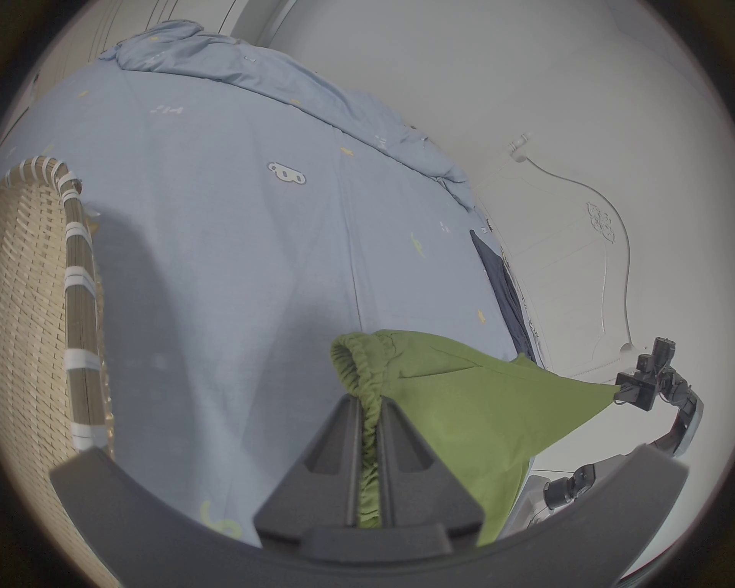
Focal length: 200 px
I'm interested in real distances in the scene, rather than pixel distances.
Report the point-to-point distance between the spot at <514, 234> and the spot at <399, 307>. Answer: 41.9 in
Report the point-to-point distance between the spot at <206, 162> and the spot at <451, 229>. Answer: 21.5 in
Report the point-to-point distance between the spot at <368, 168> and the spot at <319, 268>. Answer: 11.6 in
